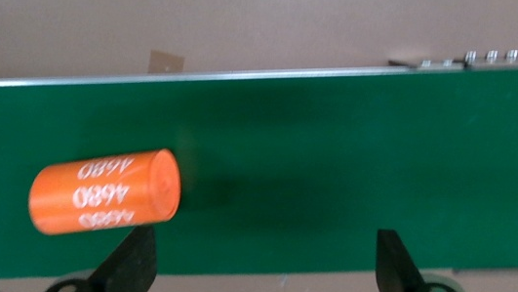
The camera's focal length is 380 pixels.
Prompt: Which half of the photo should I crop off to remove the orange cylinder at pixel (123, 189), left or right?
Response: Left

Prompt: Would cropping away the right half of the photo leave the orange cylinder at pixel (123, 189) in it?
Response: Yes

